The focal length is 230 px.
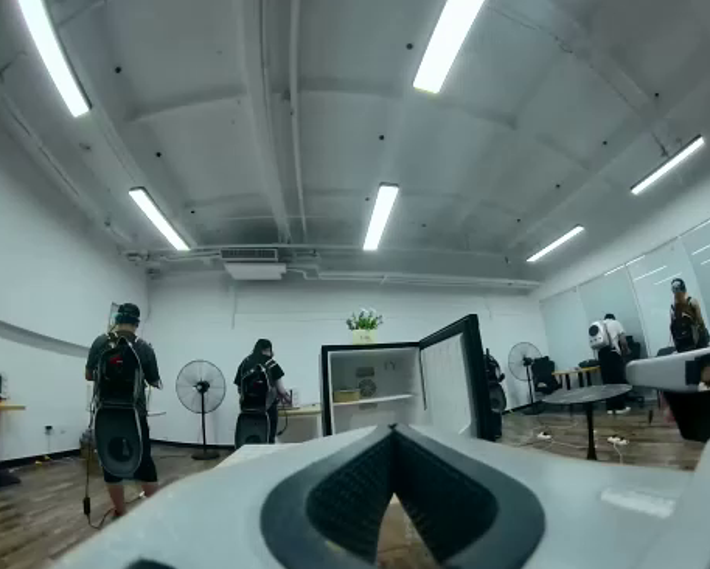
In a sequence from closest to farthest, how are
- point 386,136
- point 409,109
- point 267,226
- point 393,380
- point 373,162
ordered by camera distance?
point 393,380, point 409,109, point 386,136, point 373,162, point 267,226

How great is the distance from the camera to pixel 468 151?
262.2 centimetres

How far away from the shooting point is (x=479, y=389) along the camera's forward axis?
1.535 ft

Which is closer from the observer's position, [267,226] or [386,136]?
[386,136]

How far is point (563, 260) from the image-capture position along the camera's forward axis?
383.1cm

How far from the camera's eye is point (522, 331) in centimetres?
413.3

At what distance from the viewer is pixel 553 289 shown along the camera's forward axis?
4.002 metres

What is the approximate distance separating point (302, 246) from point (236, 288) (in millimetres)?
1614

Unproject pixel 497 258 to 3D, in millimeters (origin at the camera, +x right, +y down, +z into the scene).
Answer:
(3050, -621, 4523)

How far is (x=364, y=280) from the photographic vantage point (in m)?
4.262

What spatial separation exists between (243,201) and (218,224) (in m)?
0.707

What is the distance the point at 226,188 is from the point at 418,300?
3.530 metres

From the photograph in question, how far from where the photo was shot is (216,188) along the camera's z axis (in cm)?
285.1

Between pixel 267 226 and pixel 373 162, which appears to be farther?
pixel 267 226

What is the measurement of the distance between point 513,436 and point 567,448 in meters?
0.899

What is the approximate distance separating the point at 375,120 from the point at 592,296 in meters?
4.608

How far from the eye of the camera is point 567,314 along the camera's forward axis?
3527mm

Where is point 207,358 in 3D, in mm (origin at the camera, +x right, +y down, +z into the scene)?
(-2477, 1156, 3487)

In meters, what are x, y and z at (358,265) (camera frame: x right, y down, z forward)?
(0.053, -0.349, 4.183)

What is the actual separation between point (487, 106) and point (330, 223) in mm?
2680

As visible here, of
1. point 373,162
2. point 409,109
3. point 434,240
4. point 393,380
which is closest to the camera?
point 393,380

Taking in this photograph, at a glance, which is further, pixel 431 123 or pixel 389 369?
pixel 431 123

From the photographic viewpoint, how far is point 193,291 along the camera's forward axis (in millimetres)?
3893
